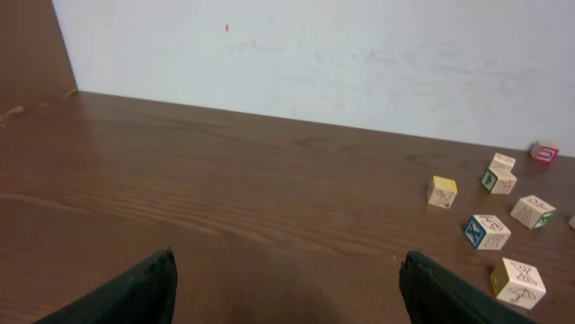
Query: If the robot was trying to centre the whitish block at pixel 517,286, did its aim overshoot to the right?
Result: no
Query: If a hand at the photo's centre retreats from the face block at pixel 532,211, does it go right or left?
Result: left
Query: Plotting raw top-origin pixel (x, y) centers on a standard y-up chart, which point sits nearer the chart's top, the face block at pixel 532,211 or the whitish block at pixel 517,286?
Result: the whitish block
